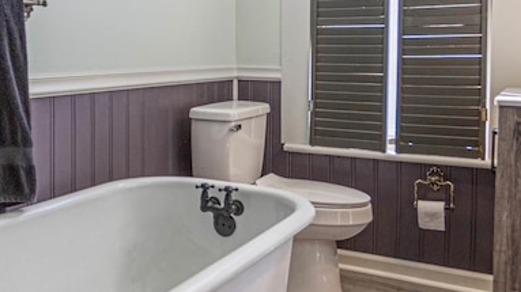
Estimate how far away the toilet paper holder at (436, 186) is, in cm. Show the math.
Edge pixels: (430, 166), (451, 211)
Physical size ≈ 21.1 cm
Size in pixels = sqrt((451 - 430)^2 + (211 - 166)^2) = 50 px
Focal length ≈ 580 px
Distance from the camera = focal length * physical size / size in pixels = 580 * 21.1 / 50 = 244.8 cm
